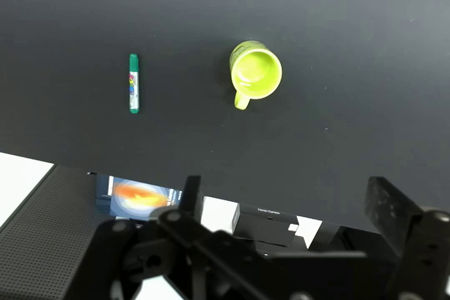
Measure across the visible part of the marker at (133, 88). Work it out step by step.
Physical span ~ 11.9 cm
Edges: (133, 53), (134, 113)
Span in pixels = sqrt((134 - 133)**2 + (113 - 53)**2) = 60 px
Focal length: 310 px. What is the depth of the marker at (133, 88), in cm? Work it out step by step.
Distance = focal length * physical span / span in pixels = 310 * 11.9 / 60 = 61.5 cm
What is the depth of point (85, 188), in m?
1.35
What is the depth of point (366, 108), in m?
0.67
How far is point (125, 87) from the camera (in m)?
0.62
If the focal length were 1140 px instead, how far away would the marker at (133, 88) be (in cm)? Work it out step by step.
Distance = focal length * physical span / span in pixels = 1140 * 11.9 / 60 = 226.1 cm
